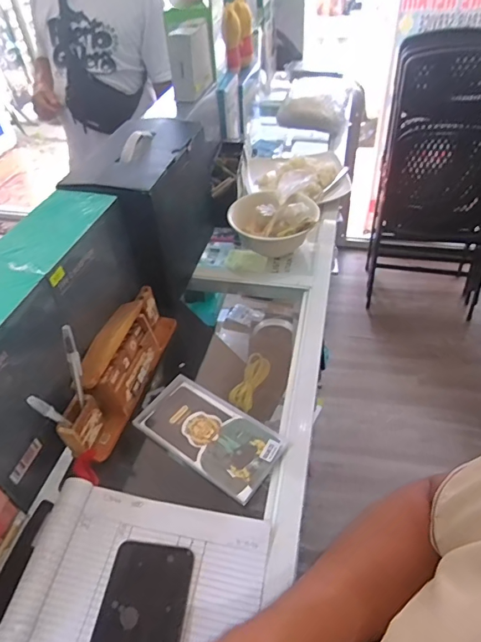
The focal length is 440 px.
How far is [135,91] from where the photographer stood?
141.3 cm

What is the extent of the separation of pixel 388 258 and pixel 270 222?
1627 millimetres

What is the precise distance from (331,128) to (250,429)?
873mm

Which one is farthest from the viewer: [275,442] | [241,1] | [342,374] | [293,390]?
[342,374]

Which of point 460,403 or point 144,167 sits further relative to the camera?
point 460,403

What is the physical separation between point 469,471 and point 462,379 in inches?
63.16

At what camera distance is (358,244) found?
97.66 inches

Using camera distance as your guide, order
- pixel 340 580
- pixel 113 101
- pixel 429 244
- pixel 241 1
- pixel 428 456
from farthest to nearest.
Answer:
1. pixel 429 244
2. pixel 428 456
3. pixel 113 101
4. pixel 241 1
5. pixel 340 580

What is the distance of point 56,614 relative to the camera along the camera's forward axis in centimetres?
40.6

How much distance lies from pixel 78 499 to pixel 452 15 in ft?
6.349

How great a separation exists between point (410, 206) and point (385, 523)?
1.934 metres

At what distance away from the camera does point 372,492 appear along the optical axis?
149.3 centimetres

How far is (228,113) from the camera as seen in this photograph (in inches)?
35.13

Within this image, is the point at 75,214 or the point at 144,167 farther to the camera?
the point at 144,167

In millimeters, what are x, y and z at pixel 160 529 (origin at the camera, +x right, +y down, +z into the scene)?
(-81, 211, 445)

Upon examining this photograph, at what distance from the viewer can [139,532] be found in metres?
0.443

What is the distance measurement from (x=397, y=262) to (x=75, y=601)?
209.9 centimetres

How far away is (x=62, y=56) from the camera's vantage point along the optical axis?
1355 mm

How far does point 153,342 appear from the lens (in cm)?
60.6

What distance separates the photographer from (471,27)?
1.613m

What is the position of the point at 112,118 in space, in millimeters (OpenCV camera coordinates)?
(-412, -653, 1421)

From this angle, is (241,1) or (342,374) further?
(342,374)

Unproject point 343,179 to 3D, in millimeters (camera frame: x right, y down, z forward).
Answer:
(212, -290, 907)
